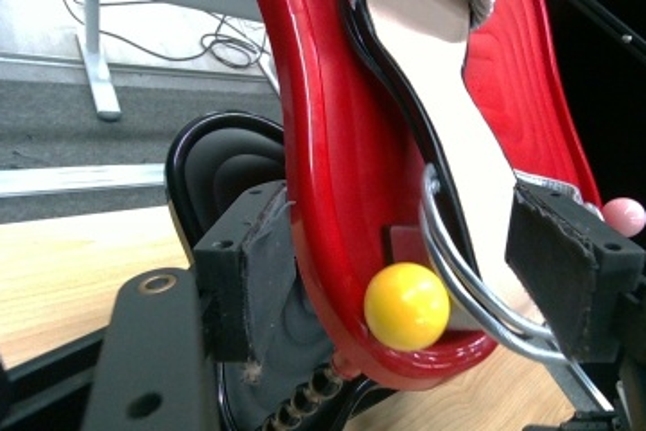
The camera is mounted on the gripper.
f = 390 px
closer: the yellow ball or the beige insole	yellow ball
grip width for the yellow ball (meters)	0.03
